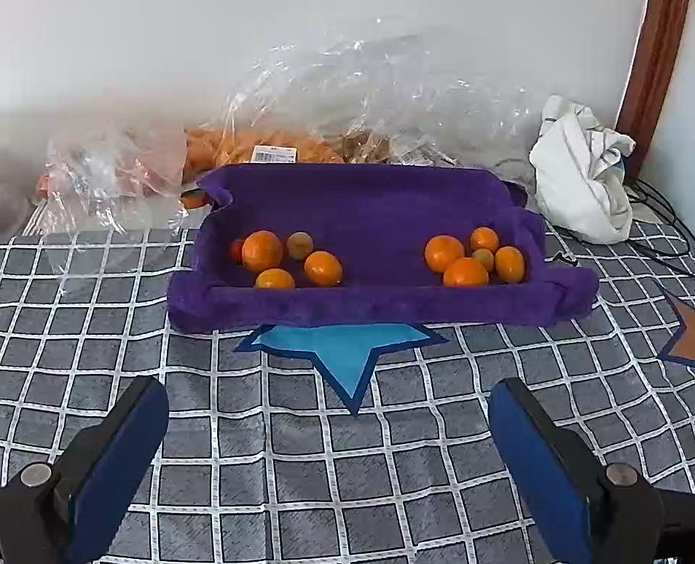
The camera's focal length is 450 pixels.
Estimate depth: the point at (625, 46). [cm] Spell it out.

Fifty-nine centimetres

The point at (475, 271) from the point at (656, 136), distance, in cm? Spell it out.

Fifty-seven centimetres

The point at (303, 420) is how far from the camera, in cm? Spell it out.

Thirty-one centimetres

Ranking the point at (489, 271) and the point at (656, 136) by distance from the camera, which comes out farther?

The point at (656, 136)

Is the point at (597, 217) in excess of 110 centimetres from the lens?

No

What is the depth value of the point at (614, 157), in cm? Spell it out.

Fifty centimetres

